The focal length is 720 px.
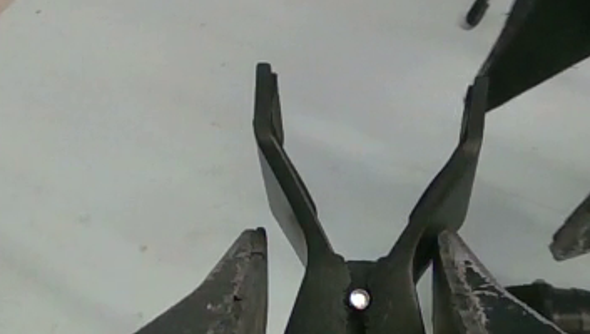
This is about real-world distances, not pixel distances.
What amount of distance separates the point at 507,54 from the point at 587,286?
0.598 ft

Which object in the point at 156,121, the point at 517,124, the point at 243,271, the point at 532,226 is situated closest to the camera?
the point at 243,271

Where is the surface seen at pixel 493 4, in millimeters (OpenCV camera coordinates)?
(157, -128, 551)

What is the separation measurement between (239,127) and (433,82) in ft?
0.481

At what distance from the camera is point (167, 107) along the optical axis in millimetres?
556

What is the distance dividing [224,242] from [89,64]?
203 mm

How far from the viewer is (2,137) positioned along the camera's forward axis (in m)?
0.569

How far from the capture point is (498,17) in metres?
0.544

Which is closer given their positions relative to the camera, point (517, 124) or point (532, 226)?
point (532, 226)

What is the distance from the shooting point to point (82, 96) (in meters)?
0.577

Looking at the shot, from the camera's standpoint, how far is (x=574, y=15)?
32.3 cm

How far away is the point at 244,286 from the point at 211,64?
0.472m

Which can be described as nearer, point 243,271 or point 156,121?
point 243,271

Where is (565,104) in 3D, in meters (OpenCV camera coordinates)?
(0.194, -0.045, 0.496)

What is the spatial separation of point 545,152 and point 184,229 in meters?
0.253

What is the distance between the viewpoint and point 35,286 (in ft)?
1.641

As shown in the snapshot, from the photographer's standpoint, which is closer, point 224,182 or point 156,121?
point 224,182

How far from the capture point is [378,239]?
1.548ft

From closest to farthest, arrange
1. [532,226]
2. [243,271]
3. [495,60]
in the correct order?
[243,271] → [495,60] → [532,226]

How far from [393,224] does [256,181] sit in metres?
0.102

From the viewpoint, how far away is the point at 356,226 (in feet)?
1.573

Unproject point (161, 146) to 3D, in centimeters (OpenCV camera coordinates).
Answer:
(-9.6, -1.5, 53.9)

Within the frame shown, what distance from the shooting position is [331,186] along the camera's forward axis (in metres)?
0.497
